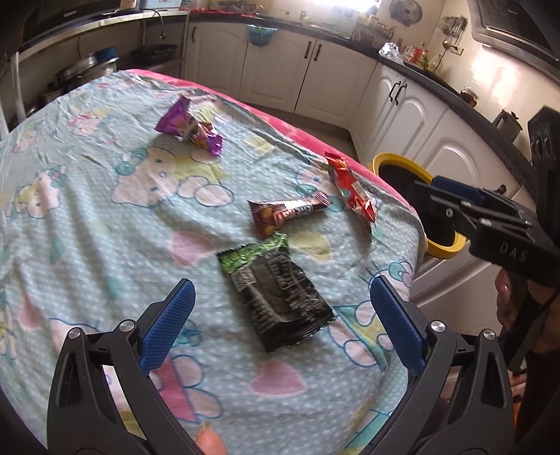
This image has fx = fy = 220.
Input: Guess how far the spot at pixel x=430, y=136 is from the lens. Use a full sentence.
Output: In camera coordinates, the spot at pixel x=430, y=136 has a depth of 57.8 cm.
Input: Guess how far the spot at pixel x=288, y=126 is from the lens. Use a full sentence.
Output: In camera coordinates, the spot at pixel x=288, y=126 has a depth of 29.9 cm.
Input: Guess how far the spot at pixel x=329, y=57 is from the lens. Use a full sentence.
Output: In camera coordinates, the spot at pixel x=329, y=57 has a depth of 103.3 cm.
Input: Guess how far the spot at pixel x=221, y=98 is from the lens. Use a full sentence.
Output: In camera coordinates, the spot at pixel x=221, y=98 has a depth of 28.9 cm.
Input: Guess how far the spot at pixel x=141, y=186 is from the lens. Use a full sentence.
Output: In camera coordinates, the spot at pixel x=141, y=186 has a depth of 16.9 cm.
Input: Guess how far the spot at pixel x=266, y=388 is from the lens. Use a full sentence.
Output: In camera coordinates, the spot at pixel x=266, y=388 has a depth of 10.2 cm.
